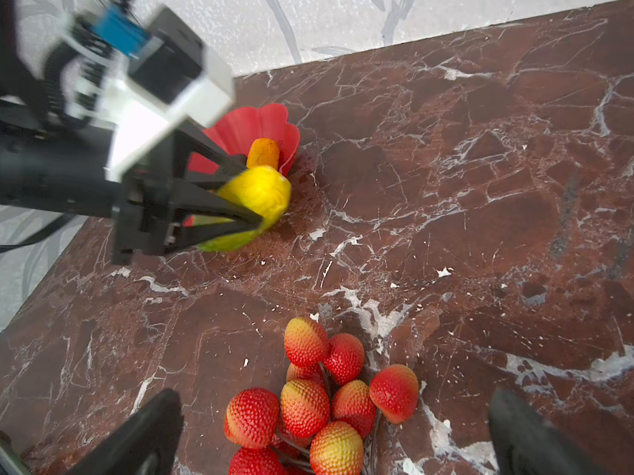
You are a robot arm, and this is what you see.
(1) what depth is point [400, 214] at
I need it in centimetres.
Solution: 35.3 cm
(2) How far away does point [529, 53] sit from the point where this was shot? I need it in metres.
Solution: 0.392 m
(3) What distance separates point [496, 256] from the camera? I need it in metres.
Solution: 0.287 m
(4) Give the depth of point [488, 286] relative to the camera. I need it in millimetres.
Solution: 278 mm
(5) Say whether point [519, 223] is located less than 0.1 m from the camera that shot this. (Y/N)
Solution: N
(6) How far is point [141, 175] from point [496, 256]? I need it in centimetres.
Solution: 29.8 cm
